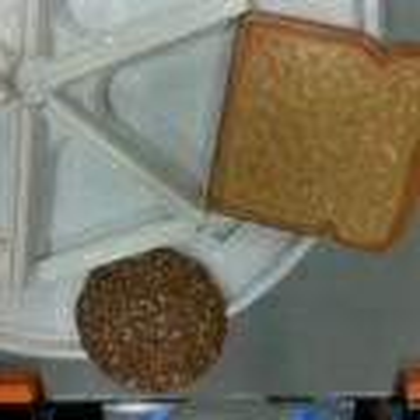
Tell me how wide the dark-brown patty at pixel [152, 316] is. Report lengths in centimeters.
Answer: Something like 7 centimeters.
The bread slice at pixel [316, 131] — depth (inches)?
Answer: 8 inches or so.
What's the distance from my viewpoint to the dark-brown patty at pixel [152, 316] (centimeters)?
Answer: About 25 centimeters.
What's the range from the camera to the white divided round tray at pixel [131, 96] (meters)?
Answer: About 0.22 meters.
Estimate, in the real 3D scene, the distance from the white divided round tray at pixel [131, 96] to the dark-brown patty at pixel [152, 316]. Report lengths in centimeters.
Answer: ~10 centimeters
